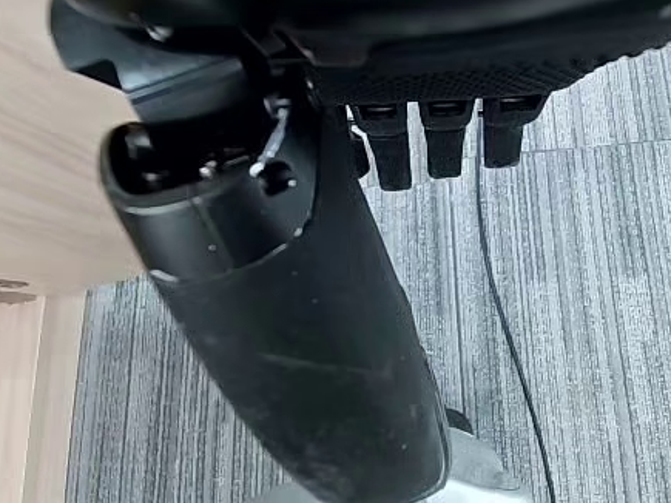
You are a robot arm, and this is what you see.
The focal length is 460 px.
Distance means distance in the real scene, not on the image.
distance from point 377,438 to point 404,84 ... 2.9 inches
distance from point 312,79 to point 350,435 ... 2.8 inches
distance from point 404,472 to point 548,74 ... 3.8 inches
